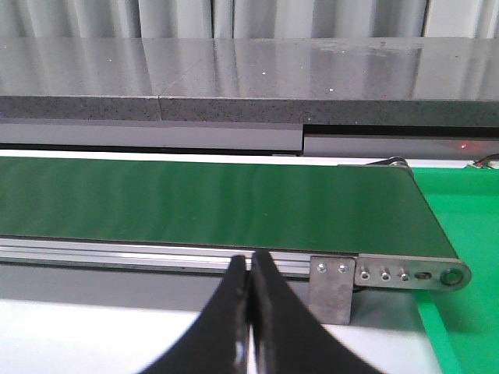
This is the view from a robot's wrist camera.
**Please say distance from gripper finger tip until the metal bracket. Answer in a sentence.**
The gap is 18.4 centimetres.

